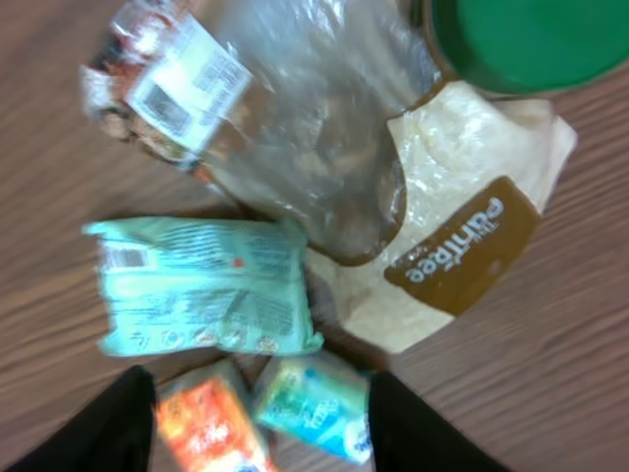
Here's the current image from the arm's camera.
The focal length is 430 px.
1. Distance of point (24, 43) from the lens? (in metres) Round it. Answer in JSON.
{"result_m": 0.20}
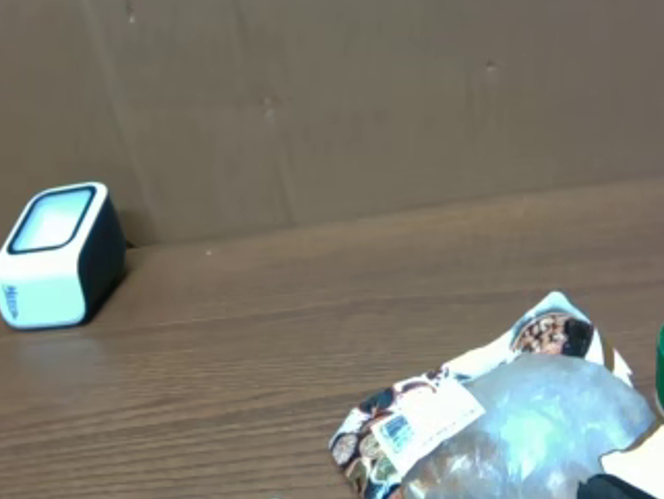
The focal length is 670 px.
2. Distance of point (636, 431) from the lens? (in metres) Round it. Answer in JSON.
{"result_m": 0.28}
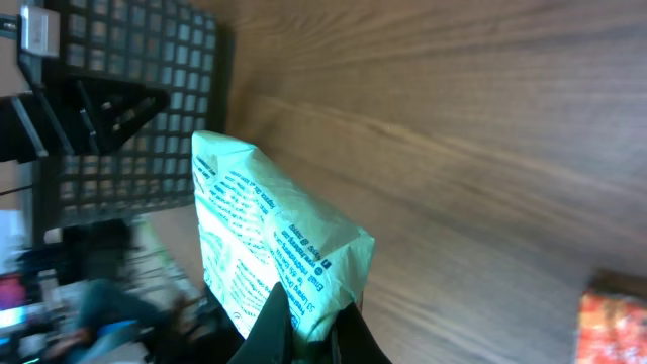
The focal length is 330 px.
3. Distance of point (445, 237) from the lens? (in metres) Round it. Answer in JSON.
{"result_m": 0.31}
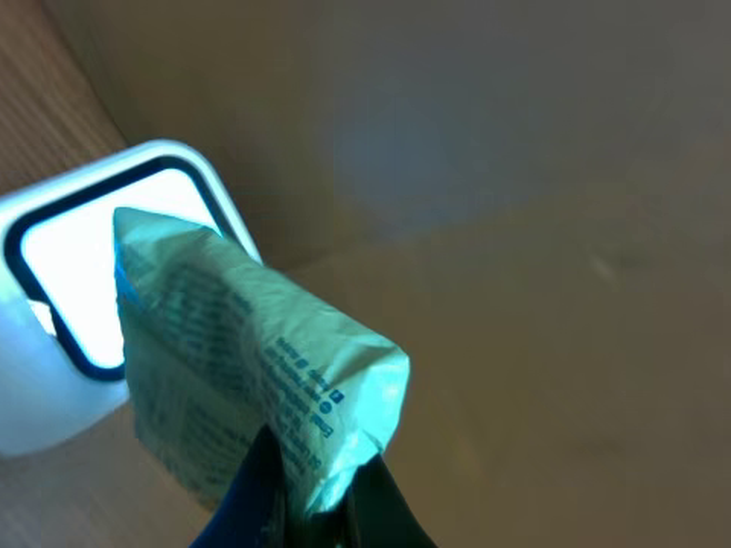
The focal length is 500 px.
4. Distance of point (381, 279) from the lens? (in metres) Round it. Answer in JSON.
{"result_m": 0.27}
